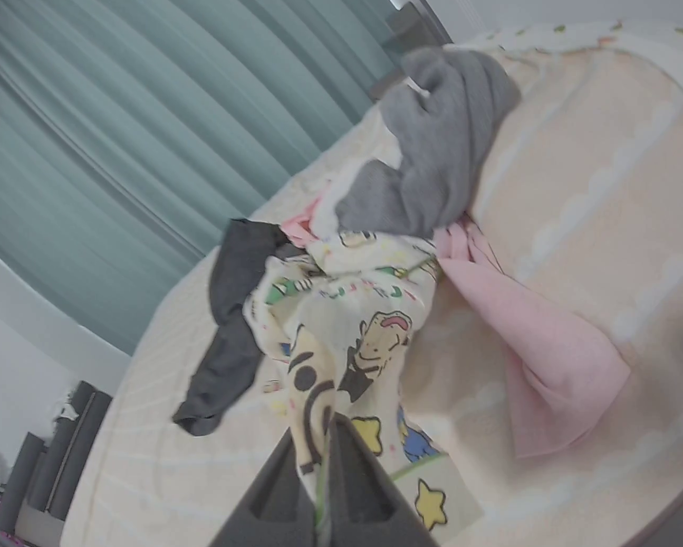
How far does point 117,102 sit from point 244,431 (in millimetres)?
1635

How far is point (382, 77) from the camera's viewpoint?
1.18 meters

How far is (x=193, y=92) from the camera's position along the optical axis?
1.05m

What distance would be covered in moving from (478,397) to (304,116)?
4.479ft

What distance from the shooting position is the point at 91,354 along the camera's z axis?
1876 mm

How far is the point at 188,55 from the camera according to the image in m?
0.94

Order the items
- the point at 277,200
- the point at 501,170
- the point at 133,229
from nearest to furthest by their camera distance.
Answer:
the point at 501,170 → the point at 277,200 → the point at 133,229

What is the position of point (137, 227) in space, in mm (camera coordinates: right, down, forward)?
(-1271, -295, 1423)

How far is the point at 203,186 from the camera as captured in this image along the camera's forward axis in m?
1.34

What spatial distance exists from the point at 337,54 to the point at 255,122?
0.52m

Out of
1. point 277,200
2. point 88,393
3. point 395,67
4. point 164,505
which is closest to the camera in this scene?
point 164,505

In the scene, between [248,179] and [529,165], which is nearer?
[529,165]

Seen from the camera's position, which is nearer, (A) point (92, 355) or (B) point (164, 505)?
(B) point (164, 505)

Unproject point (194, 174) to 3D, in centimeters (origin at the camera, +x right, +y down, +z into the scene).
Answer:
(-78.5, -53.9, 129.4)

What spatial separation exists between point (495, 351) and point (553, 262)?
7.8 centimetres

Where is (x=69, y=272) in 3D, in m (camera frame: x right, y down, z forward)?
(-2.167, -0.010, 1.554)

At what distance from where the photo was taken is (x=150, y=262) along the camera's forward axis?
1589 millimetres

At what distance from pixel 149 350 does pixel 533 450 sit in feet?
4.14

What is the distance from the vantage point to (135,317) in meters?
1.90

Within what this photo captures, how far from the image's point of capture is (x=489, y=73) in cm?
22.2

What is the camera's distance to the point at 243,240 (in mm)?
505

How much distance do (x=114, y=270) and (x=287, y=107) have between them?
1.67 meters
